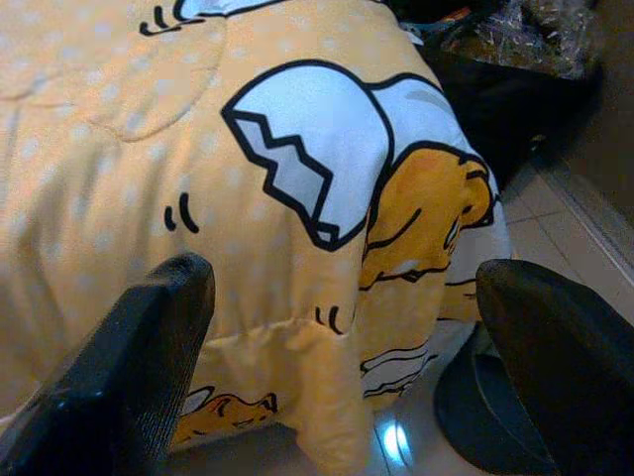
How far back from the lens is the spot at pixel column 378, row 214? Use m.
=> It's 0.25 metres away.
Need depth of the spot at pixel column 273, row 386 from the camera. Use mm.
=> Roughly 287 millimetres.
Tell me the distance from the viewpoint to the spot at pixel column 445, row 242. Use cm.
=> About 28 centimetres from the camera.
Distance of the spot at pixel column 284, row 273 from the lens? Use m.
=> 0.22 metres from the camera.
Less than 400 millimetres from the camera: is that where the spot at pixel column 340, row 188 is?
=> yep
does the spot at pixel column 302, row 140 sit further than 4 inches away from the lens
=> yep
